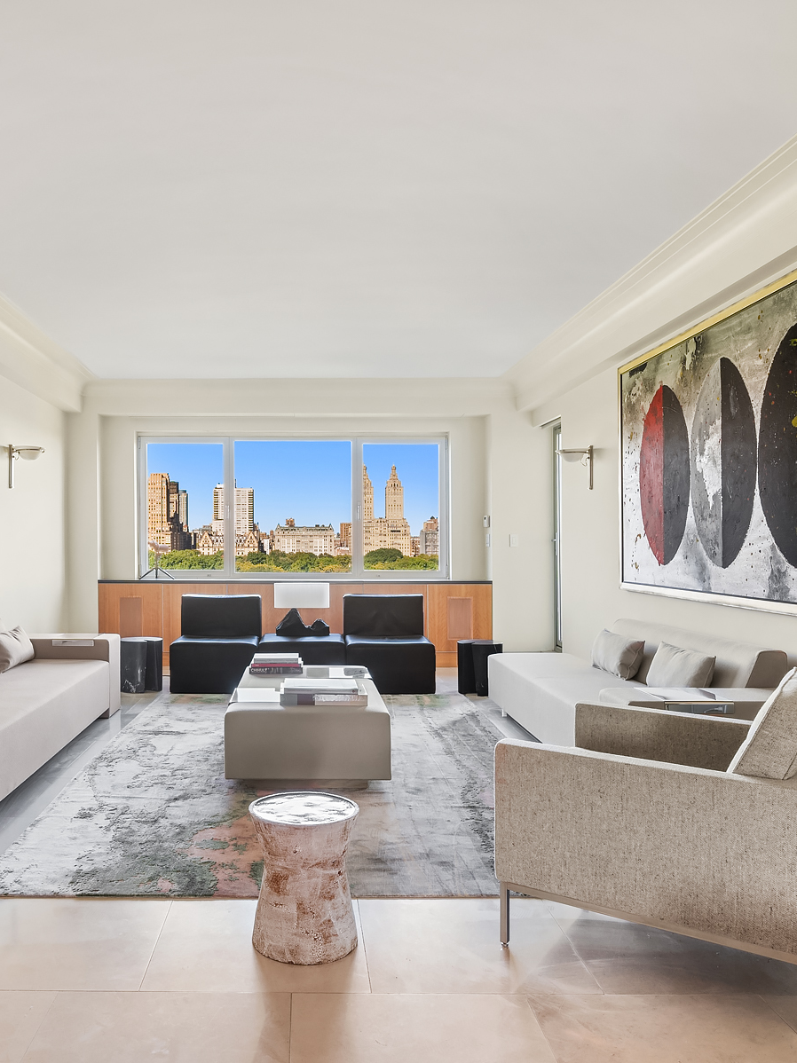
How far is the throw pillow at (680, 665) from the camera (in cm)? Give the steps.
Edges: (650, 665), (714, 665)
Physical span ≈ 33.1 cm
Apparent span = 714 - 650 = 64 px
Focal length ≈ 830 px
Distance = focal length * physical span / apparent span = 830 * 33.1 / 64 = 429.3 cm
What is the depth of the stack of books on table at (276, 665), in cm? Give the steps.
Edges: (248, 666), (302, 665)
Physical span ≈ 34.1 cm
Apparent span = sqrt((302 - 248)^2 + (666 - 665)^2) = 54 px
Distance = focal length * physical span / apparent span = 830 * 34.1 / 54 = 524.1 cm
